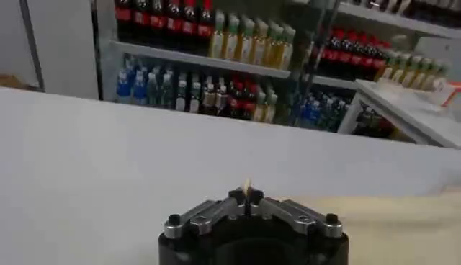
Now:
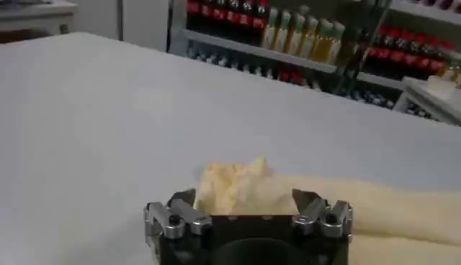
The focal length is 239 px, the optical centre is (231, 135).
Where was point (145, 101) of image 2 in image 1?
[70, 225]
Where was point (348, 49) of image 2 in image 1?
[299, 52]
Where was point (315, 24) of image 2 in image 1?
[265, 28]
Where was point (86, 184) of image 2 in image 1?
out of view
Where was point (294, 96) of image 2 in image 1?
[273, 143]
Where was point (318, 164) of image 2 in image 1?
out of view
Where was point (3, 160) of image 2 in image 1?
out of view
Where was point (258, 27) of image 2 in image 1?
[204, 35]
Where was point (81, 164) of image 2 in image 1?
out of view
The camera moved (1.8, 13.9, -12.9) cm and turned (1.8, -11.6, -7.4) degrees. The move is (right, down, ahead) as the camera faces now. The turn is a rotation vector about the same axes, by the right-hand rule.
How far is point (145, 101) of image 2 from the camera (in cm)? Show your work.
Same point in image 1: (70, 225)
Lens distortion: small
Corrected for the turn = (70, 225) rotated by (-1.8, 11.6, 7.4) degrees = (122, 207)
Parallax in y = 207 - 101 = 106 px
Pixels from centre = 207 - 135 = 72 px
Depth = (focal length × move down - pixels from centre × move ahead) / parallax = (239 × 13.9 - 72 × (-12.9)) / 106 = (3322.1 - (-928.8)) / 106 = 4250.9 / 106 = 40.1 cm
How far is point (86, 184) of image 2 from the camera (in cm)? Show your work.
Same point in image 1: out of view, so can't triangulate
Depth by eye ≈ 22.9 cm
